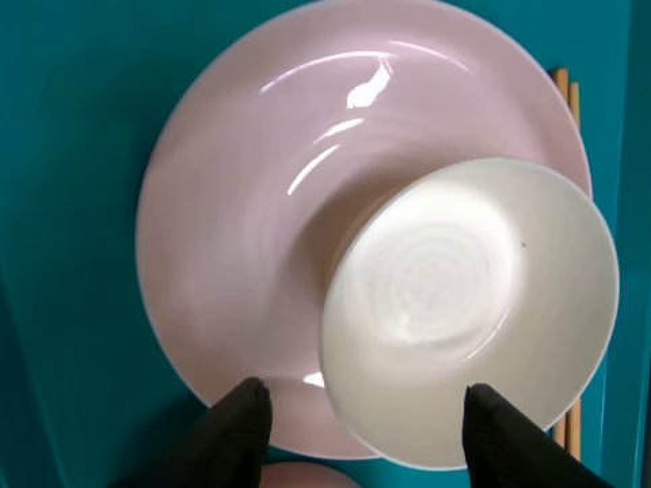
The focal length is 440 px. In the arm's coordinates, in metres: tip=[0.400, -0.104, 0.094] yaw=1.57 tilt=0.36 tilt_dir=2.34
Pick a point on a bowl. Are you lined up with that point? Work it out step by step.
Bowl: at (471, 300)
Going straight down, the gripper lands at: (306, 279)
Offset right in the picture ≈ 0.078 m
Offset up in the picture ≈ -0.015 m
Picture right, in the arm's axes = (cos(yaw), sin(yaw)) = (cos(1.57), sin(1.57)) = (0.001, 1.000)
Picture up, in the arm's axes = (-sin(yaw), cos(yaw)) = (-1.000, 0.001)
Move = offset right · picture right + offset up · picture up = 0.078 · (0.001, 1.000) + (-0.015) · (-1.000, 0.001) = (0.015, 0.078) m
New position = tip + move = (0.400, -0.104) + (0.015, 0.078) = (0.415, -0.026) m
Distance to move = √(0.015² + 0.078²) = 0.079 m
Lined up (within 0.02 m)? 0.079 ≥ 0.02, so no
